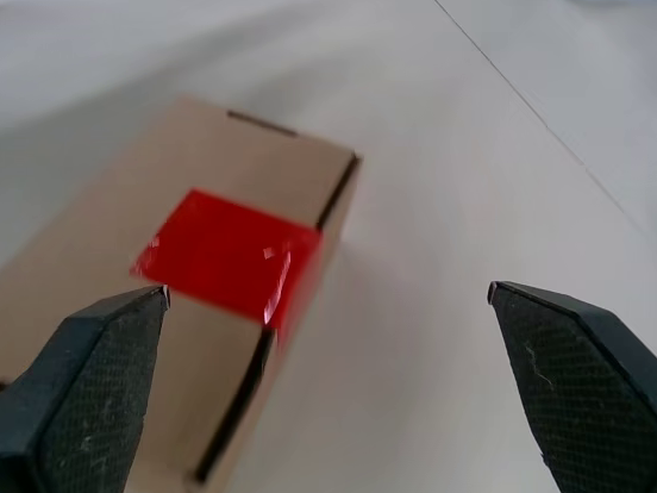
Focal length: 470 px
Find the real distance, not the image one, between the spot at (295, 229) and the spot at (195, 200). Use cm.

3.6 cm

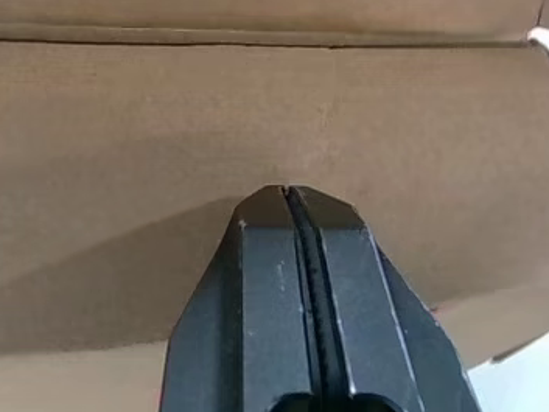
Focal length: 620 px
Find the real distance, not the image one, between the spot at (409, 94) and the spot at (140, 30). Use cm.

5.4 cm

